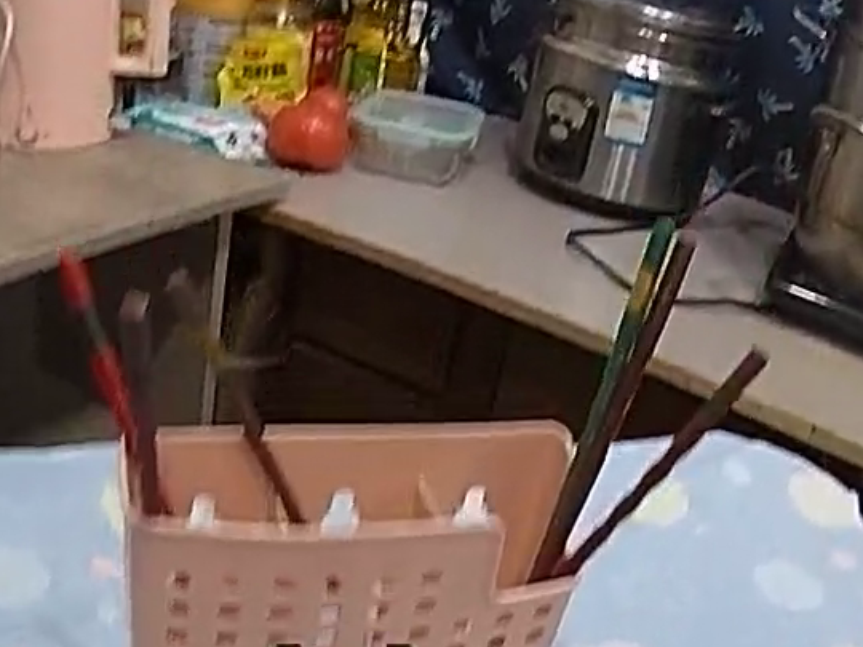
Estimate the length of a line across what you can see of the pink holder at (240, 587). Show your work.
Real size: about 17.8 cm
Edge pixels: (129, 606), (570, 597)
Size in the image = sqrt((570 - 129)^2 + (606 - 597)^2) = 441 px
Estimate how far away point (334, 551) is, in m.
0.35
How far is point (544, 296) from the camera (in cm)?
89.4
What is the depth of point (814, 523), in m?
0.62
